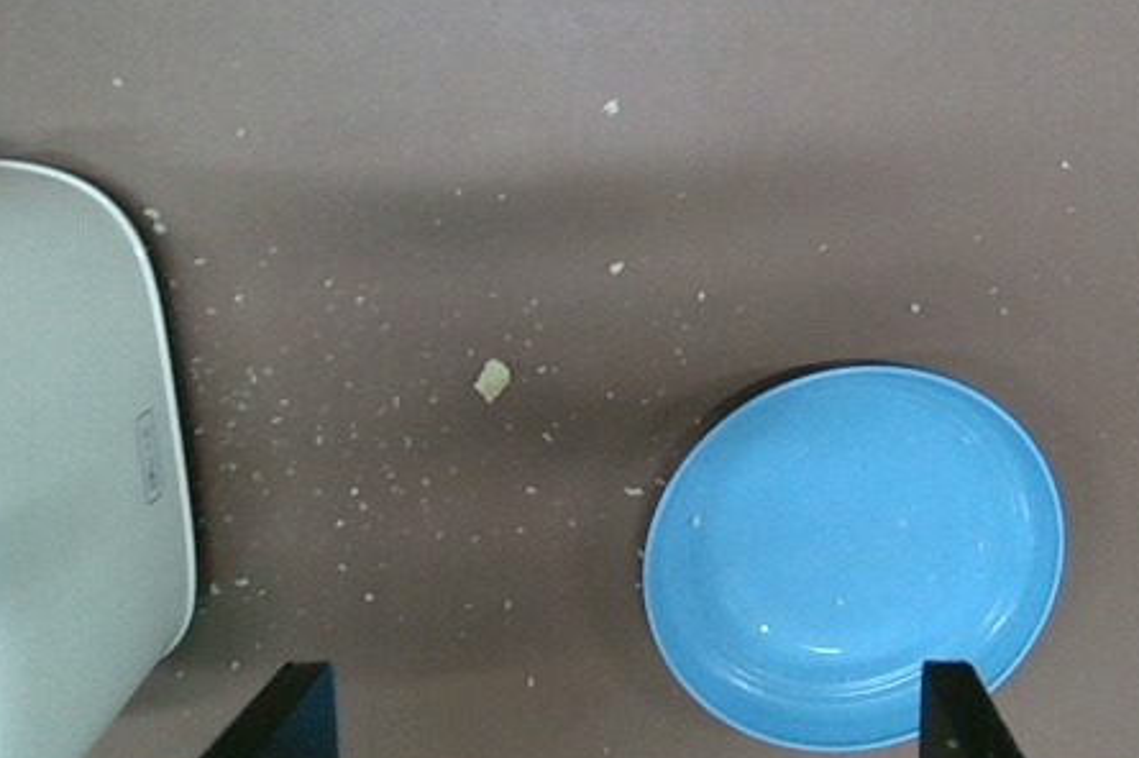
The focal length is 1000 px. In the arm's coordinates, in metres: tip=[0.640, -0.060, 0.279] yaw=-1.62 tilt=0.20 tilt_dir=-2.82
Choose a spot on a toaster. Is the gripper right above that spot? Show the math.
Toaster: pixel (29, 500)
Going straight down, the gripper lands at: (621, 275)
Offset right in the image ≈ -0.193 m
Offset up in the image ≈ -0.037 m
Image right, in the arm's axes = (cos(yaw), sin(yaw)) = (cos(-1.62), sin(-1.62)) = (-0.049, -0.999)
Image up, in the arm's axes = (-sin(yaw), cos(yaw)) = (0.999, -0.049)
Move = offset right · image right + offset up · image up = -0.193 · (-0.049, -0.999) + (-0.037) · (0.999, -0.049) = (-0.028, 0.195) m
Target = tip + move = (0.640, -0.060) + (-0.028, 0.195) = (0.612, 0.135) m
Length of the move = √((-0.028)² + 0.195²) = 0.197 m
Lined up (within 0.02 m)? 0.197 ≥ 0.02, so no
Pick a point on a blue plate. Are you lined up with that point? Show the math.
Blue plate: pixel (858, 528)
Going straight down, the gripper lands at: (621, 275)
Offset right in the image ≈ 0.107 m
Offset up in the image ≈ -0.127 m
Image right, in the arm's axes = (cos(yaw), sin(yaw)) = (cos(-1.62), sin(-1.62)) = (-0.049, -0.999)
Image up, in the arm's axes = (-sin(yaw), cos(yaw)) = (0.999, -0.049)
Move = offset right · image right + offset up · image up = 0.107 · (-0.049, -0.999) + (-0.127) · (0.999, -0.049) = (-0.132, -0.101) m
Target = tip + move = (0.640, -0.060) + (-0.132, -0.101) = (0.508, -0.161) m
Length of the move = √((-0.132)² + (-0.101)²) = 0.166 m
Lined up (within 0.02 m)? 0.166 ≥ 0.02, so no
